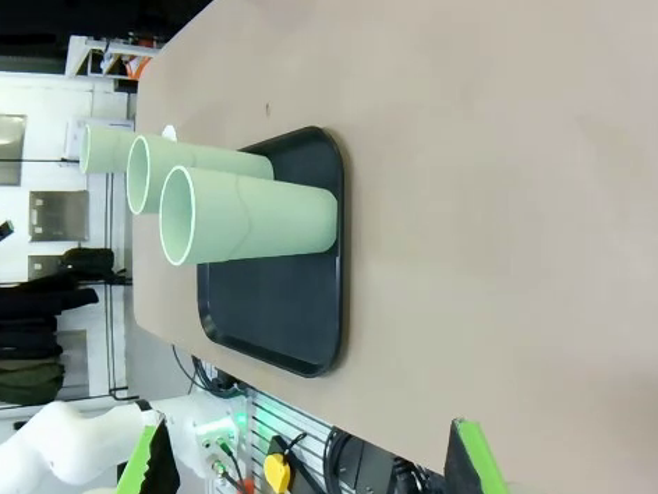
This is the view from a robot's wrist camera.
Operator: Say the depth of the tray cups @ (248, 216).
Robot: 0.43 meters.
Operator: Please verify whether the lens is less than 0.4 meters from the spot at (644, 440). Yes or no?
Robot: Yes.
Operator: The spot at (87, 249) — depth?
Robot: 3.79 meters.
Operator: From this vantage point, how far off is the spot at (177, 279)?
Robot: 0.86 meters.
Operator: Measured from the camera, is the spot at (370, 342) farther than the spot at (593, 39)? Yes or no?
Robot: Yes.
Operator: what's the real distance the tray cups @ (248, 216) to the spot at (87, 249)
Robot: 3.86 meters.
